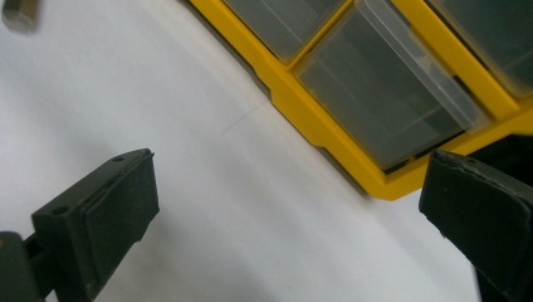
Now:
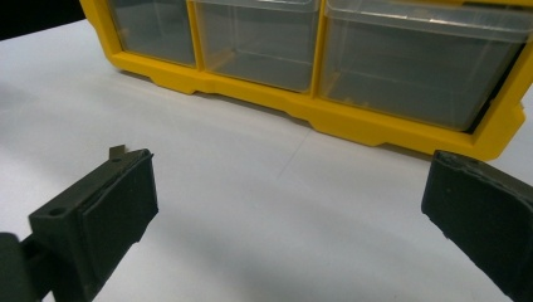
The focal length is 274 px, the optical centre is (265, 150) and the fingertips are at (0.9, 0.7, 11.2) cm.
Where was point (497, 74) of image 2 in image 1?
[432, 142]
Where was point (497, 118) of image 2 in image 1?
[412, 175]
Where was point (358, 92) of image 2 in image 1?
[323, 89]
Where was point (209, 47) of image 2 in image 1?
out of view
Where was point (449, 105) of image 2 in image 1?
[379, 141]
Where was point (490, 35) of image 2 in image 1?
[443, 102]
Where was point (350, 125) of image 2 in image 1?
[305, 115]
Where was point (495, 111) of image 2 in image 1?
[416, 169]
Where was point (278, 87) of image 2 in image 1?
[260, 39]
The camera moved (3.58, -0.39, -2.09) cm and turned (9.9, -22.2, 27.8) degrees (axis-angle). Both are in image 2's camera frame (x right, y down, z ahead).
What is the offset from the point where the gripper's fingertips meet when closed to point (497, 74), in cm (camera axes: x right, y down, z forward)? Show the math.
Match in image 1: (432, 142)
Lens distortion: small
Without the rotation = (432, 142) rotated by (-9.9, 22.2, -27.8) degrees = (600, 55)
Disparity in x = 600 - 497 = 103 px
Pixels from centre = 600 - 265 = 335 px
Depth = (focal length * move right - pixels from centre * move ahead) / disparity = (274 * 3.58 - 335 * (-2.09)) / 103 = (980.92 - (-700.15)) / 103 = 1681.07 / 103 = 16.3 cm
Right of the camera = (x - centre x) * depth / focal length = (497 - 265) * 16.3 / 274 = 13.8 cm
Down from the camera = (y - centre y) * depth / focal length = (74 - 150) * 16.3 / 274 = -4.5 cm
Offset = (right, down, depth) - fingertips = (13.8, -4.5, 16.3) - (0.9, 0.7, 11.2) = (12.9, -5.2, 5.1) cm
Between the fingers? no
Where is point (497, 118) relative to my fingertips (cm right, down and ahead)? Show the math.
Match in image 1: (412, 175)
Lens distortion: small
Without the rotation = (412, 175) rotated by (-9.9, 22.2, -27.8) degrees = (600, 108)
Disparity in x = 600 - 497 = 103 px
Pixels from centre = 600 - 265 = 335 px
Depth = (focal length * move right - pixels from centre * move ahead) / disparity = (274 * 3.58 - 335 * (-2.09)) / 103 = (980.92 - (-700.15)) / 103 = 1681.07 / 103 = 16.3 cm
Right of the camera = (x - centre x) * depth / focal length = (497 - 265) * 16.3 / 274 = 13.8 cm
Down from the camera = (y - centre y) * depth / focal length = (118 - 150) * 16.3 / 274 = -1.9 cm
Offset = (right, down, depth) - fingertips = (13.8, -1.9, 16.3) - (0.9, 0.7, 11.2) = (12.9, -2.6, 5.1) cm
Between the fingers? no
